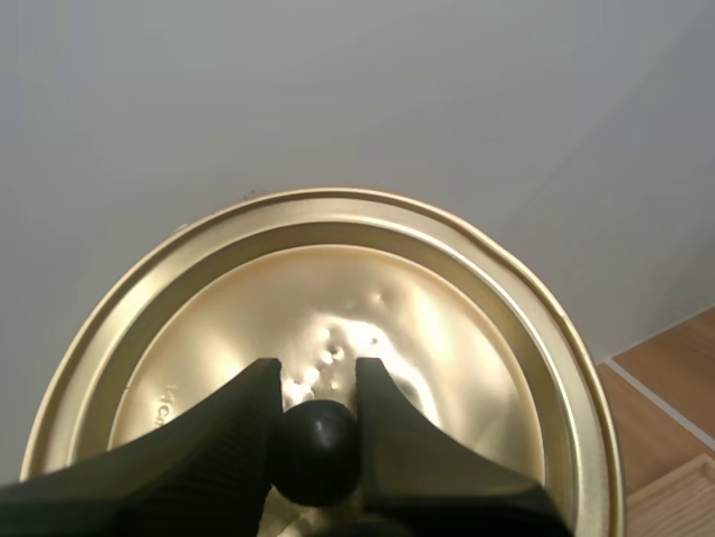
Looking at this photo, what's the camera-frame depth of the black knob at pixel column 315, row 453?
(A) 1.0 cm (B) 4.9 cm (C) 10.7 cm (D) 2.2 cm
(C)
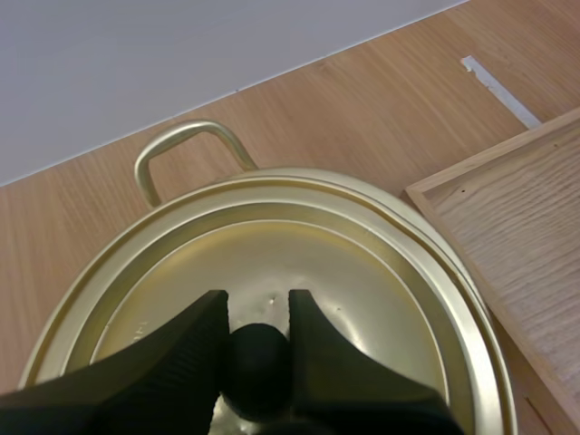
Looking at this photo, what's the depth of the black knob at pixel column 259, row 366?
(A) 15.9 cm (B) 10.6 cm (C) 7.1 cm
(B)
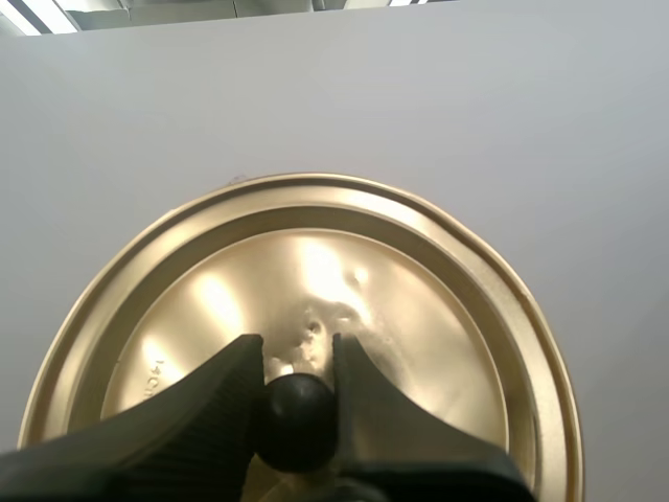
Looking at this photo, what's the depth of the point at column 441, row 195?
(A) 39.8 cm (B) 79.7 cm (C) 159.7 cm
(A)
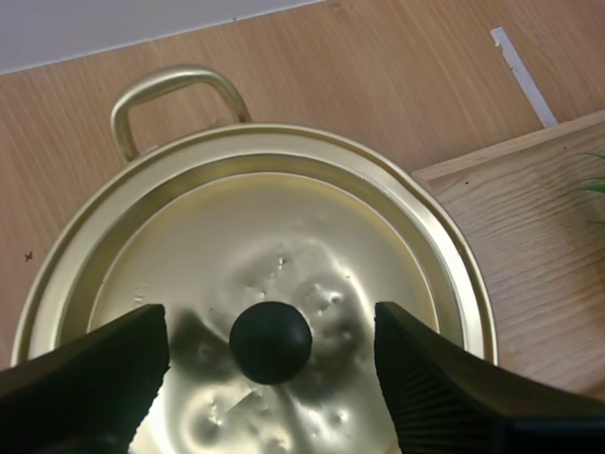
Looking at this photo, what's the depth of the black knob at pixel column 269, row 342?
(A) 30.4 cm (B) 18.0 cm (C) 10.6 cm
(C)
